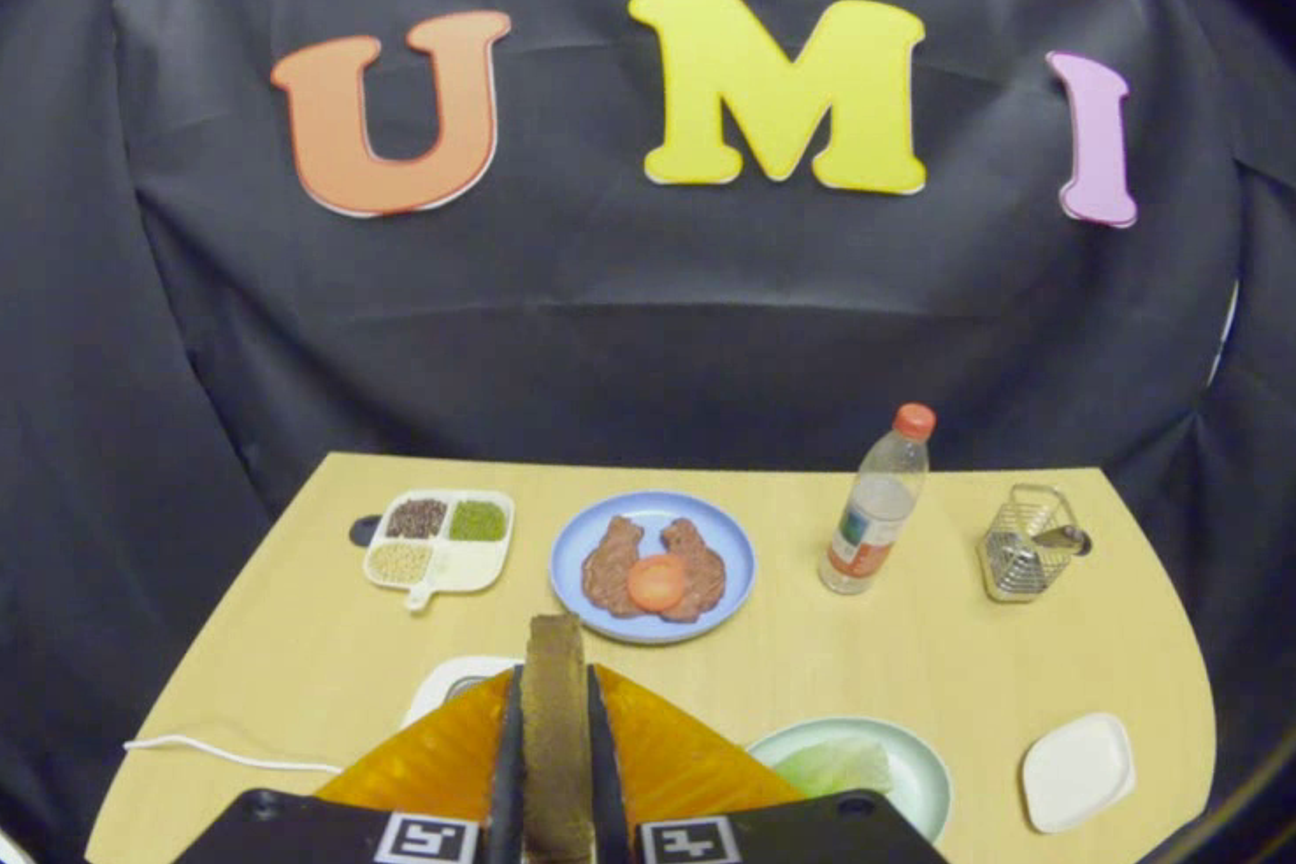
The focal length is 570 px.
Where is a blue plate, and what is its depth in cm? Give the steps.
Pixel: (657, 508)
Edge pixels: (550, 568), (754, 568)
Apparent size = 754 - 550 = 204 px
Actual size ≈ 20.1 cm
Depth = focal length * actual size / apparent size = 570 * 20.1 / 204 = 56.2 cm
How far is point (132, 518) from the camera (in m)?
0.636
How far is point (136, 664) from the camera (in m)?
0.604
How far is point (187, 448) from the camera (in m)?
0.735
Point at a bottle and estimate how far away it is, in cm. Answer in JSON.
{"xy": [891, 478], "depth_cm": 41.0}
